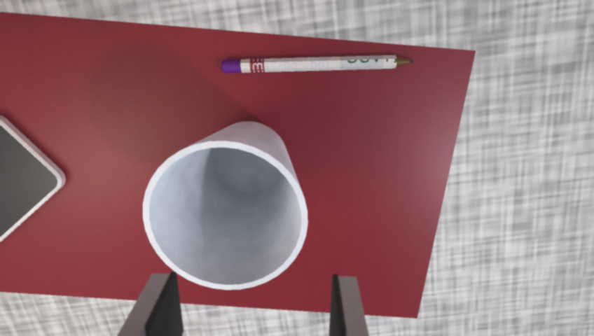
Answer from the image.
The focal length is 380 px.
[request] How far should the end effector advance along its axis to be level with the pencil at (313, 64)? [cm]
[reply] ~18.1 cm
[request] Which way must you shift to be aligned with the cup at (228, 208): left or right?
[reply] Left
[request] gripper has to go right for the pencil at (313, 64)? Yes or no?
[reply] Yes
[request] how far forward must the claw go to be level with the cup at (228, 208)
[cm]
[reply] ~15.3 cm
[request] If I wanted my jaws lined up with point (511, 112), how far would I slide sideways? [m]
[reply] 0.162 m right
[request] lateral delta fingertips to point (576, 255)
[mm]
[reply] 236 mm right
